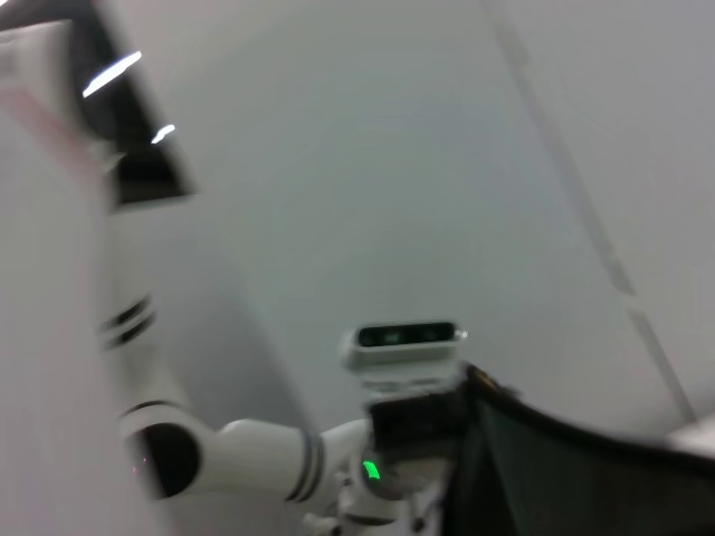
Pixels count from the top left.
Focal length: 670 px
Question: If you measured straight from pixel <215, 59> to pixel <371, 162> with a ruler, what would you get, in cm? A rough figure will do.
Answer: 21 centimetres.

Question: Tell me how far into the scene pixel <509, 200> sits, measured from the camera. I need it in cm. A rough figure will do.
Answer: 75 centimetres.

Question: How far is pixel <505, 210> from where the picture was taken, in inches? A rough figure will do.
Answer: 30 inches.

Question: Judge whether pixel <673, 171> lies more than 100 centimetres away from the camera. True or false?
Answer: False.

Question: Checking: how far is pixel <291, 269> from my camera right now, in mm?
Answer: 810 millimetres.

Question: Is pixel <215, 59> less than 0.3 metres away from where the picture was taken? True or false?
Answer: False.

